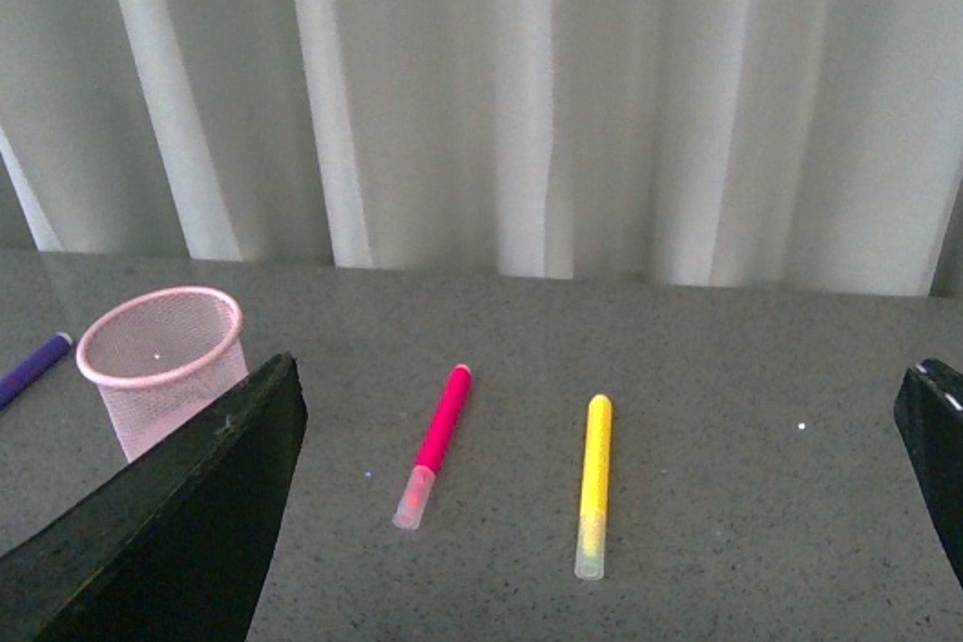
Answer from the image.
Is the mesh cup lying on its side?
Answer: No, the mesh cup is standing upright.
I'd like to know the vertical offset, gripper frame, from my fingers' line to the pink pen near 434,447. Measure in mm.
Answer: down: 286mm
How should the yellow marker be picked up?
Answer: Grip it across its narrow middle.
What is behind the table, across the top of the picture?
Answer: A pale, pleated curtain.
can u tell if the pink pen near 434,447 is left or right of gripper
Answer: left
